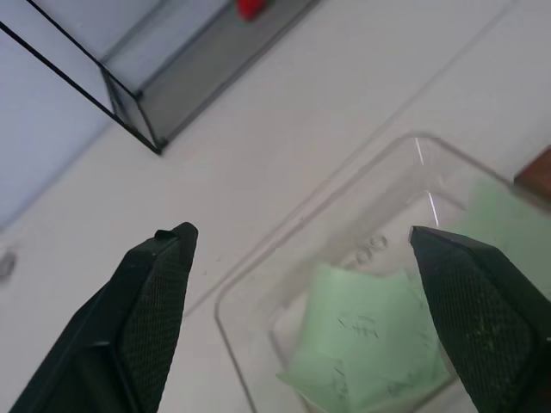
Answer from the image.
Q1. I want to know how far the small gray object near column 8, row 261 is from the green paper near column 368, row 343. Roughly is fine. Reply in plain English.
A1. Around 0.53 m.

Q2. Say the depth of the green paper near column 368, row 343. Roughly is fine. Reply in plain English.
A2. Looks like 0.18 m.

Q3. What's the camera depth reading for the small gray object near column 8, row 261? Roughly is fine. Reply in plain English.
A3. The camera is 0.48 m from the small gray object near column 8, row 261.

